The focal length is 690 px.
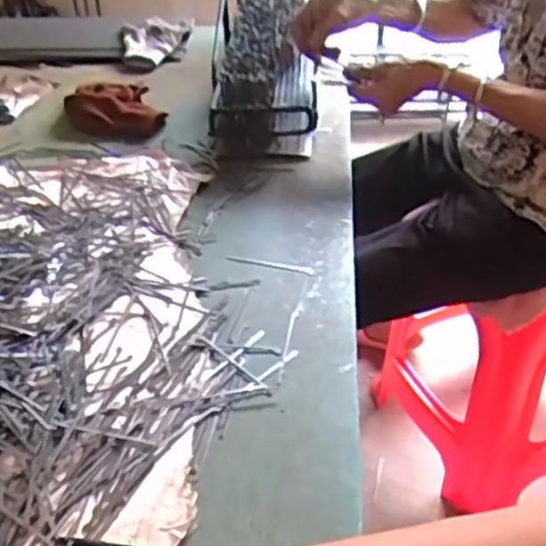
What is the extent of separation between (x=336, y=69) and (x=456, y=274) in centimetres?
34.9

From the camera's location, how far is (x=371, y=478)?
1351mm

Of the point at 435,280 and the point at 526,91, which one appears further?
the point at 435,280

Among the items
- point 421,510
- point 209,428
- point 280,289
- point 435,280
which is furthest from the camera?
point 421,510

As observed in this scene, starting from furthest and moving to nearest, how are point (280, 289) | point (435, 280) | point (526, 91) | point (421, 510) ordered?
point (421, 510) → point (435, 280) → point (526, 91) → point (280, 289)

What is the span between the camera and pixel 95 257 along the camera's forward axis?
0.854m

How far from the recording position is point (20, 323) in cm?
73.7

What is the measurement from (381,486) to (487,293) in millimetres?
492

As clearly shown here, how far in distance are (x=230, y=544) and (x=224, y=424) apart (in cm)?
12.8

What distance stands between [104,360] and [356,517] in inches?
12.13

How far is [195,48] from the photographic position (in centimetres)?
149.9

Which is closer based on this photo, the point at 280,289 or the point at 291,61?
the point at 280,289

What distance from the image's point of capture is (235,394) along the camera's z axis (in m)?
0.659

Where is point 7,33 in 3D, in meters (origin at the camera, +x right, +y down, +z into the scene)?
(-0.626, -0.563, 1.634)

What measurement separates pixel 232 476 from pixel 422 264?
52.8 centimetres

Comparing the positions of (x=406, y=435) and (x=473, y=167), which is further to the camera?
(x=406, y=435)

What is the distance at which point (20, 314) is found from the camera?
0.752m

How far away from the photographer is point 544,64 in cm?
90.2

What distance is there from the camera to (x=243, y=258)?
85.0 centimetres

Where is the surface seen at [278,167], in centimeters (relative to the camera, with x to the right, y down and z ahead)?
(0.7, -15.5, 103.6)

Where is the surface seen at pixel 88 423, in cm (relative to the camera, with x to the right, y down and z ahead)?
(-17.2, 14.1, 63.1)

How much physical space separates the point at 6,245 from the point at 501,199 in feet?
2.224

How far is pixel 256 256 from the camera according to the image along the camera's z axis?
2.807 feet
